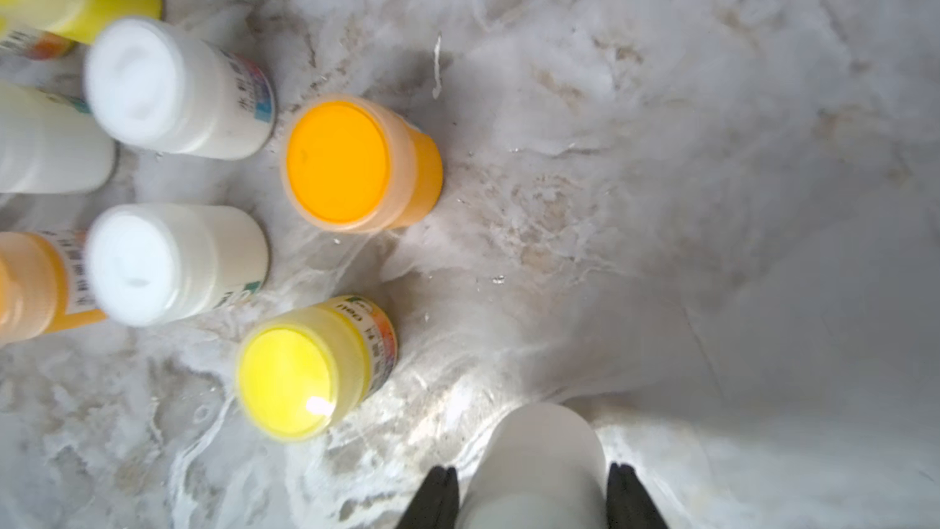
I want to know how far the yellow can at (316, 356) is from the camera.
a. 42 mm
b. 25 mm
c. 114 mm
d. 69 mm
c
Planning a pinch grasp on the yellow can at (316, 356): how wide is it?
31 mm
